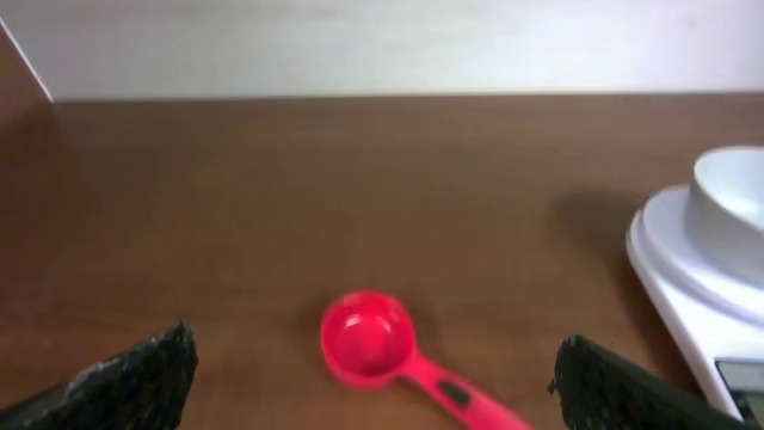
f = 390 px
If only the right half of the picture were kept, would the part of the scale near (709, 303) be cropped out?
no
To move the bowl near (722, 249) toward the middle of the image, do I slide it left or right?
left
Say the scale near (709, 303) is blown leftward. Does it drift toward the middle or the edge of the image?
the middle
